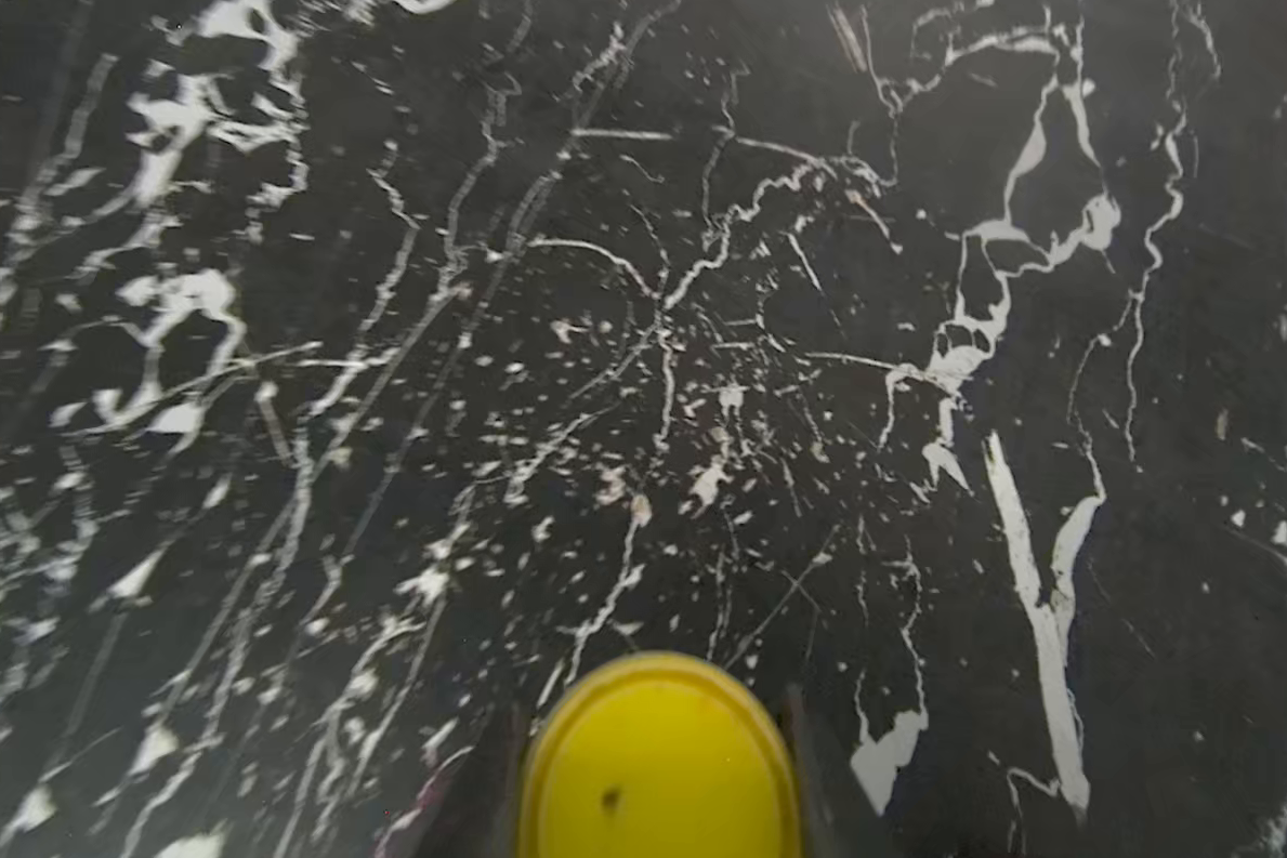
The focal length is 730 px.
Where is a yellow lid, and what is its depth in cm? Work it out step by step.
Pixel: (655, 845)
Edge pixels: (521, 813), (797, 813)
Apparent span = 797 − 521 = 276 px
True span ≈ 3.0 cm
Depth = focal length × true span ÷ apparent span = 730 × 3.0 ÷ 276 = 7.9 cm
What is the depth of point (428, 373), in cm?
17.6
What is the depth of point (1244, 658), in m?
0.179
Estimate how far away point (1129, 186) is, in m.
0.229
